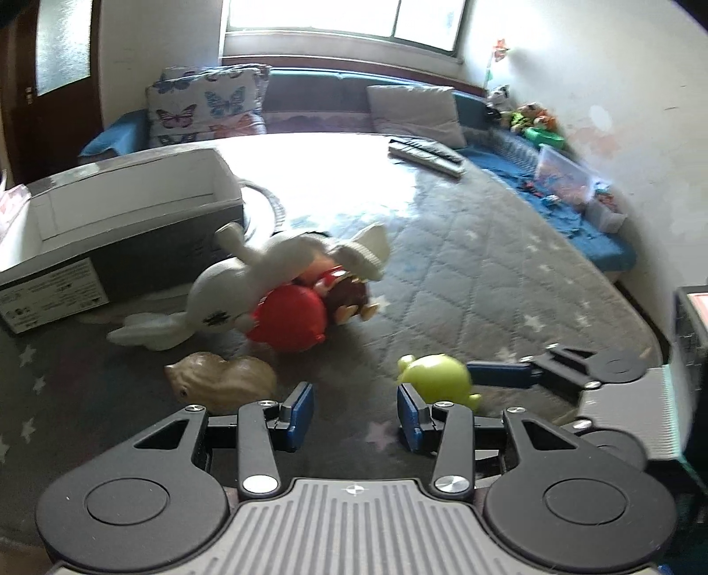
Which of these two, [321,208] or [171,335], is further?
[321,208]

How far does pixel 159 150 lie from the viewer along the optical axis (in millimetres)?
519

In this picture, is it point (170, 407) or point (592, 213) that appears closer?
point (170, 407)

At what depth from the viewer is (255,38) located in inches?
66.21

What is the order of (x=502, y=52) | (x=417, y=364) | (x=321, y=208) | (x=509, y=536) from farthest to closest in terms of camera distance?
(x=502, y=52)
(x=321, y=208)
(x=417, y=364)
(x=509, y=536)

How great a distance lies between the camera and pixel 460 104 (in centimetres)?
187.9

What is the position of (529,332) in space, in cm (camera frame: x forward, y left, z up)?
(29.6, -17.2, -2.3)

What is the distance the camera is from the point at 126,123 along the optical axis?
1.085 metres

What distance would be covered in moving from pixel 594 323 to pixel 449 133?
73.41 inches

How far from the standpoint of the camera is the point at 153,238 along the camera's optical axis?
0.733 feet

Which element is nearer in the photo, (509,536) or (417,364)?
(509,536)

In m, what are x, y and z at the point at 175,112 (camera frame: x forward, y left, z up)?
(1.217, 0.892, 0.969)

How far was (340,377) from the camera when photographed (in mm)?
234

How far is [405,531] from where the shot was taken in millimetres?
47

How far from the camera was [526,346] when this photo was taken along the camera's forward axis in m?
0.282

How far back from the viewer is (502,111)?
1942mm

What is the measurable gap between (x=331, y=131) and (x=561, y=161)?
1.342 m

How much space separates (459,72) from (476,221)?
112.49 inches

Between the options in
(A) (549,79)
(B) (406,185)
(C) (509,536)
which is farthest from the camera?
(A) (549,79)

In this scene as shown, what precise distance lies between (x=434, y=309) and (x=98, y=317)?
313 millimetres

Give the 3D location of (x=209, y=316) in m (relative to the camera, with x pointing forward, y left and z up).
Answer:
(0.203, 0.098, -0.004)

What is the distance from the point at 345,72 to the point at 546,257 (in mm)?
1957

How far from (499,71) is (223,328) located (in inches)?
110.69
